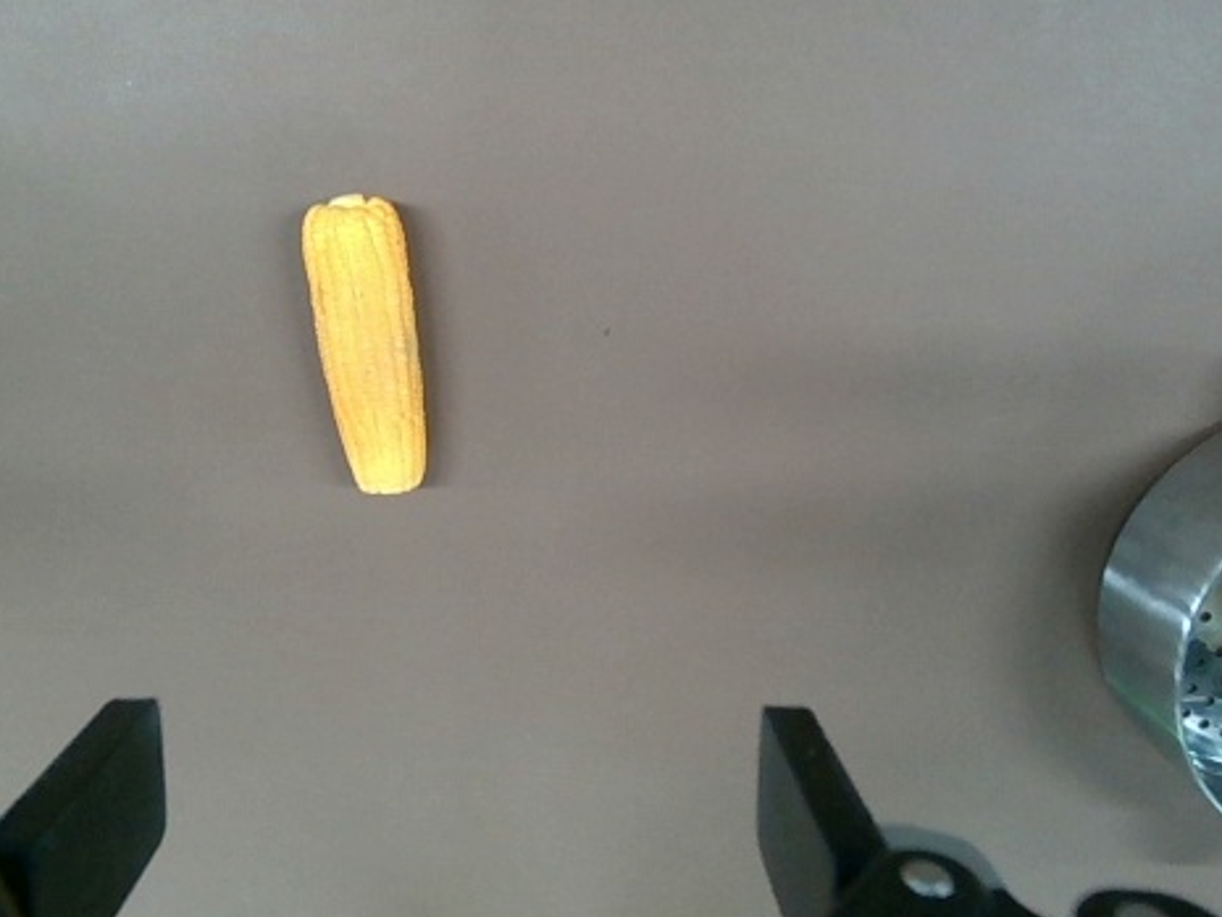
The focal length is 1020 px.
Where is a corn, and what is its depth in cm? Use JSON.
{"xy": [353, 237], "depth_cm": 49.1}
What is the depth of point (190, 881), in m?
0.622
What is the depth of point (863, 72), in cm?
51.4
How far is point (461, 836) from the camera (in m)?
0.614
